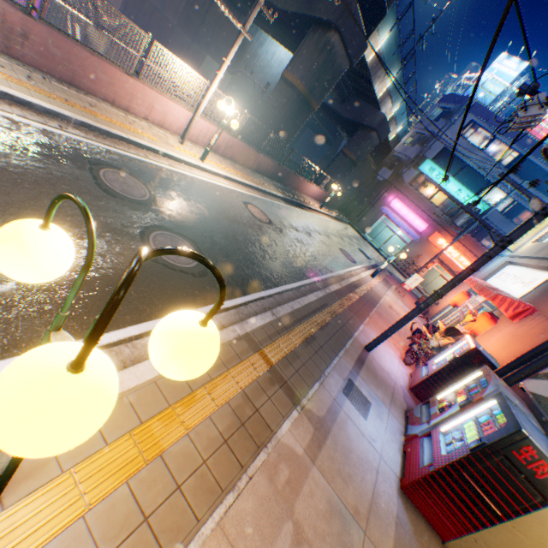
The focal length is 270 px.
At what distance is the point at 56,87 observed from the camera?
6898 millimetres

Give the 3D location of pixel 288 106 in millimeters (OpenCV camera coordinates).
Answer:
(826, -9785, 16016)

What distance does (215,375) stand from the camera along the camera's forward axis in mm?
3713

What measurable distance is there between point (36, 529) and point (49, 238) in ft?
6.86

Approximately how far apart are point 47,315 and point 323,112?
32450mm

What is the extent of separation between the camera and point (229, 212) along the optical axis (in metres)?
9.15

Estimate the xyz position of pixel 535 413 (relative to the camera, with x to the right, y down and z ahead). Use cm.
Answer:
(475, 253, 497)

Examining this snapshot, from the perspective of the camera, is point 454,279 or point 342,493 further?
point 454,279

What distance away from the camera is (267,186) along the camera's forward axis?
50.5 ft

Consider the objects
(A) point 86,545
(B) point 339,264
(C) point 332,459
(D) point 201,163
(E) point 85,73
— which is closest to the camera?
(A) point 86,545

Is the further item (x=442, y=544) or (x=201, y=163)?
(x=201, y=163)

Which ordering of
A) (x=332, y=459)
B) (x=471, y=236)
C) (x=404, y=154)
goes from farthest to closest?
(x=404, y=154) > (x=471, y=236) > (x=332, y=459)

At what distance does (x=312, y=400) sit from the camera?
4648 millimetres

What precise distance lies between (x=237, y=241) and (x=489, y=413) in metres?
6.62

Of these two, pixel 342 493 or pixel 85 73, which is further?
pixel 85 73

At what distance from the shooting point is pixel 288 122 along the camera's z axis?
56.2 ft

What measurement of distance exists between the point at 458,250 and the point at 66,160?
31.8m

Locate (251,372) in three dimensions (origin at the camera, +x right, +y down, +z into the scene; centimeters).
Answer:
(-35, 151, 418)

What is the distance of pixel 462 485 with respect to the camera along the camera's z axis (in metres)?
4.03

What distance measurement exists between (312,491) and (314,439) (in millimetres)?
709

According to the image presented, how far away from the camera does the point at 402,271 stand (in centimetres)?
2967

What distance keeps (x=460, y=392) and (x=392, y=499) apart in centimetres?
283

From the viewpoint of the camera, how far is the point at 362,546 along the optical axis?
3311mm
